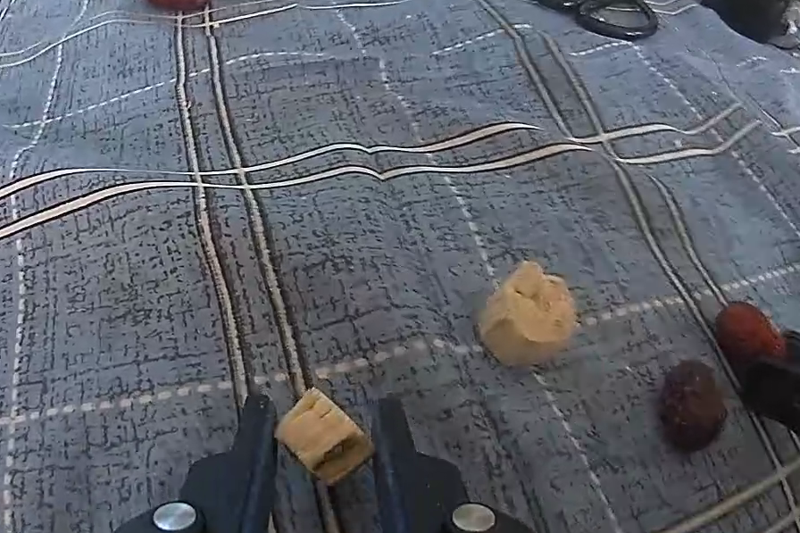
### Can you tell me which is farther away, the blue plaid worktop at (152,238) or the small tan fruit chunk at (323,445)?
Looks like the blue plaid worktop.

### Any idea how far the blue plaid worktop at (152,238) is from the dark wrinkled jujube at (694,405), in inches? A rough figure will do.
It's about 7 inches.

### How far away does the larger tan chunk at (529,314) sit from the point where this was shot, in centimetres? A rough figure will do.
I'd estimate 14 centimetres.

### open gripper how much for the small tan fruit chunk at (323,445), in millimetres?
It measures about 18 millimetres.

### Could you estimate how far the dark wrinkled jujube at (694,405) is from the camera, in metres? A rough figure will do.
Looks like 0.12 metres.

